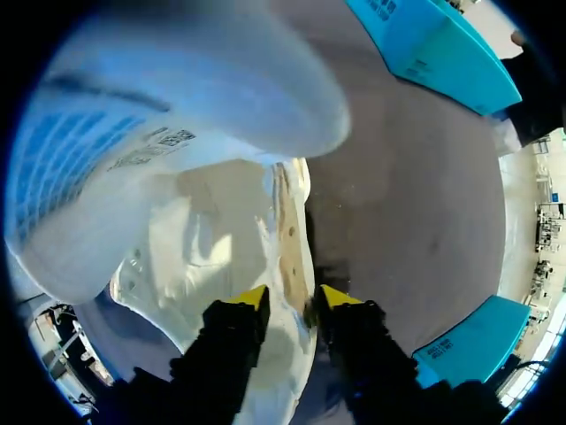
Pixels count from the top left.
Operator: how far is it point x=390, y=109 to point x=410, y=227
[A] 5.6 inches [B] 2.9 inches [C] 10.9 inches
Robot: [A] 5.6 inches
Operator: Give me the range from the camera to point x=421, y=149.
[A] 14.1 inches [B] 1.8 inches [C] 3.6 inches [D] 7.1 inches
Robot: [D] 7.1 inches
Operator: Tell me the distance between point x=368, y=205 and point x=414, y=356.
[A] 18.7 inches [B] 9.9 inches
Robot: [B] 9.9 inches
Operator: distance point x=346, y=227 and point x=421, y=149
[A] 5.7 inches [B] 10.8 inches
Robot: [A] 5.7 inches
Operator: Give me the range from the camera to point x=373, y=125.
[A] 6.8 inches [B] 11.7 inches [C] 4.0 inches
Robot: [A] 6.8 inches
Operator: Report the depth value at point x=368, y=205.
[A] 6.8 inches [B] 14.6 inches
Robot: [A] 6.8 inches
